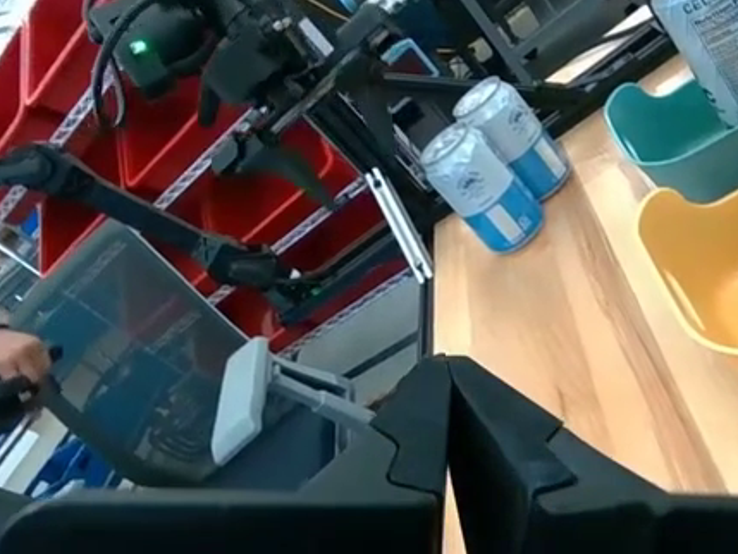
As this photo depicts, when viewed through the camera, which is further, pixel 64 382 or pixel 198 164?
pixel 198 164

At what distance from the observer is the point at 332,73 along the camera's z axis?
42.6 centimetres

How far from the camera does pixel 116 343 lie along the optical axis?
127.9cm

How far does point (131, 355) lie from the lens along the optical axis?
128.4 cm

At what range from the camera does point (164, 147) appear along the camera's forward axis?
1771mm

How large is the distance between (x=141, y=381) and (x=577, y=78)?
111.3cm

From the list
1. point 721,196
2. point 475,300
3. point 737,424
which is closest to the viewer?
point 737,424

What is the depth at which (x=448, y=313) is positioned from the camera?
547 mm

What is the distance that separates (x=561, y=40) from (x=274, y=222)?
1975 millimetres

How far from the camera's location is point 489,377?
0.092m

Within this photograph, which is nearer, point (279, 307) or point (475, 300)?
point (475, 300)

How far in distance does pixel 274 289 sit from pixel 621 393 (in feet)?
1.801

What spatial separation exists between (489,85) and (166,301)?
92.9cm

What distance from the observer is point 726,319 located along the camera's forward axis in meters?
0.313

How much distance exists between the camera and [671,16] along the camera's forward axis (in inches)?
11.80

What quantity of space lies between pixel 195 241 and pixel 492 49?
237.0cm

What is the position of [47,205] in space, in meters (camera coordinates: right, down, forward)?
(-1.096, -0.244, 1.928)

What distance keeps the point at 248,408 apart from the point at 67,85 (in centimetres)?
131.2

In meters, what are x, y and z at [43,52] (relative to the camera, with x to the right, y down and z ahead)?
(-1.007, -0.697, 1.749)

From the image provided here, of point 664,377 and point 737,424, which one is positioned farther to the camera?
point 664,377

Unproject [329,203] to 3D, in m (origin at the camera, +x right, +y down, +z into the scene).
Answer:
(-0.034, -0.064, 0.489)

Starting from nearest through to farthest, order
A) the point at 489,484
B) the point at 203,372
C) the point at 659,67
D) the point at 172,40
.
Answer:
the point at 489,484
the point at 172,40
the point at 659,67
the point at 203,372

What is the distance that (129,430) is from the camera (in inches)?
51.95
